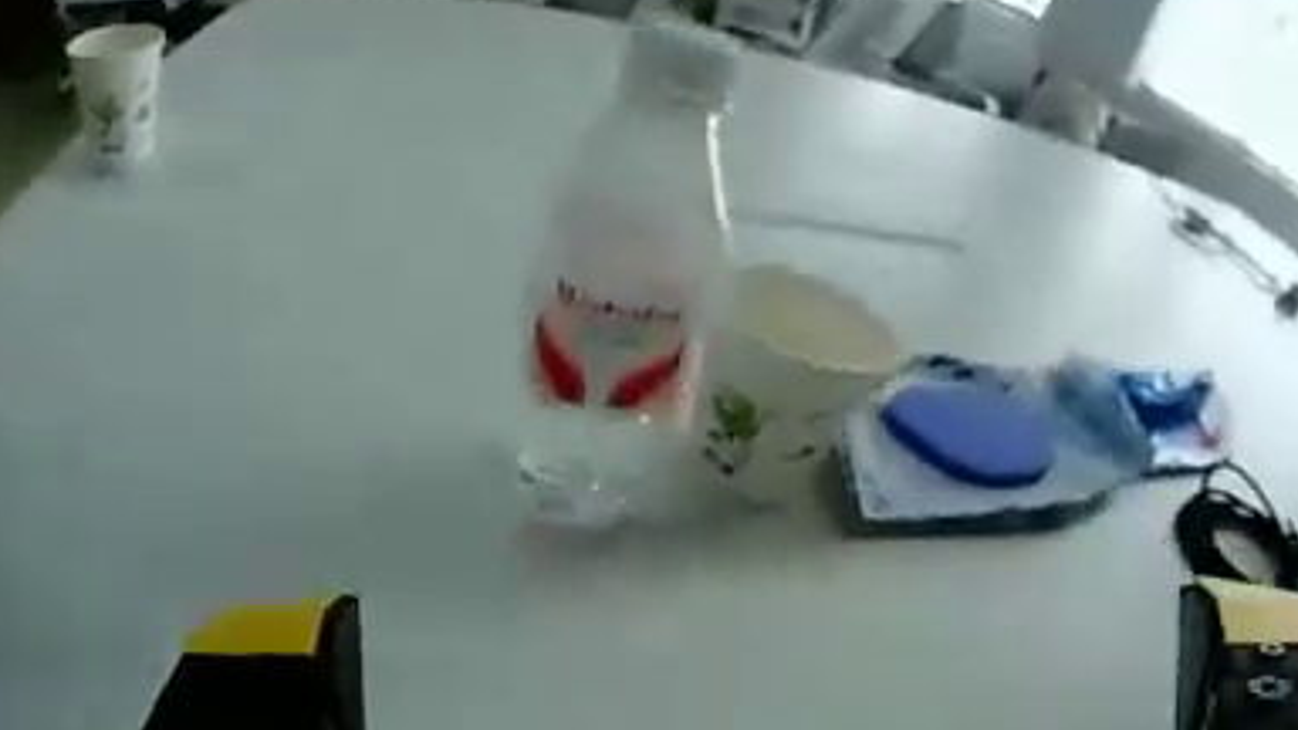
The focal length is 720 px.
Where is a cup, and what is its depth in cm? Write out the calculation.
Location: (802, 349)
Endpoints: (710, 470), (839, 288)
Size in the image = √((839 − 710)² + (470 − 288)²) = 223 px
Actual size ≈ 9.0 cm
Depth = focal length × actual size / size in the image = 720 × 9.0 / 223 = 29.1 cm
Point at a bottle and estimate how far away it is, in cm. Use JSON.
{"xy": [637, 241], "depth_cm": 18.9}
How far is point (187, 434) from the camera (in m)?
0.210
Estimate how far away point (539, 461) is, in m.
0.240
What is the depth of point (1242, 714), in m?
0.055
